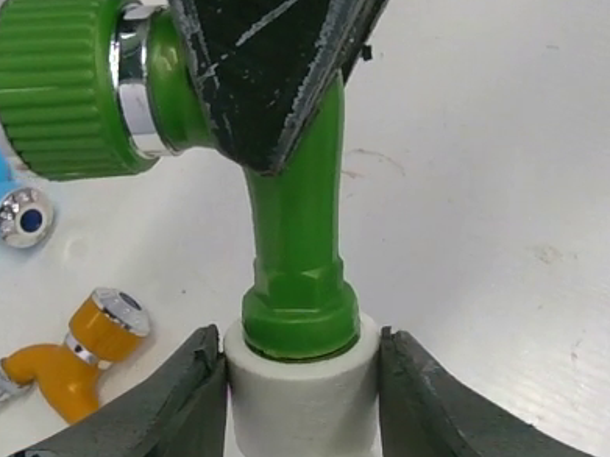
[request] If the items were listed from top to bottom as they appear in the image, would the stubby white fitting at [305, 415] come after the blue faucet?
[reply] yes
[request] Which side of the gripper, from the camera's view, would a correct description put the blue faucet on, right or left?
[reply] left
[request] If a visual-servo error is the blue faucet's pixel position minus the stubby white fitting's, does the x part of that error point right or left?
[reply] left
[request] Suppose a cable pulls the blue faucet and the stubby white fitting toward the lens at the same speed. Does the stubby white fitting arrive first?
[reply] yes
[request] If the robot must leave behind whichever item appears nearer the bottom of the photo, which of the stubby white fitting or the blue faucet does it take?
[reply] the blue faucet
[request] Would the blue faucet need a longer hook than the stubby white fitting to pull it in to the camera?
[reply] yes
